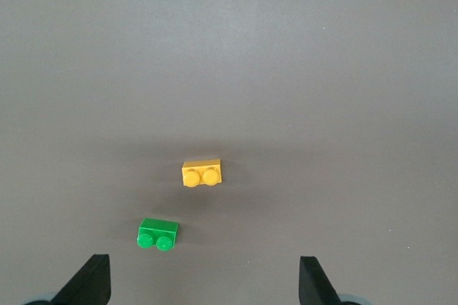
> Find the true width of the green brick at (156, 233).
6.0 cm
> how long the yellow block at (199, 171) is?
6.0 cm
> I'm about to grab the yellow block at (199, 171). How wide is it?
3.8 cm
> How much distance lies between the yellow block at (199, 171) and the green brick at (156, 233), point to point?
12.8 cm
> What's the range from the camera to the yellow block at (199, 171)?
51.3 cm
